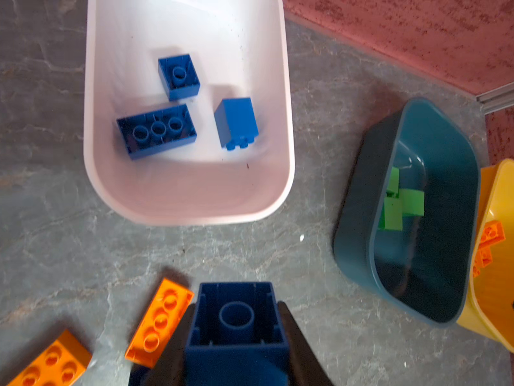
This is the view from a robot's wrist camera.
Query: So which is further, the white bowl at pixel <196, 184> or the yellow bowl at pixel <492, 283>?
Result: Between the white bowl at pixel <196, 184> and the yellow bowl at pixel <492, 283>, the object deeper in the scene is the yellow bowl.
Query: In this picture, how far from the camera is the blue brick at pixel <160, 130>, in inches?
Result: The estimated depth of the blue brick at pixel <160, 130> from the camera is 8 inches.
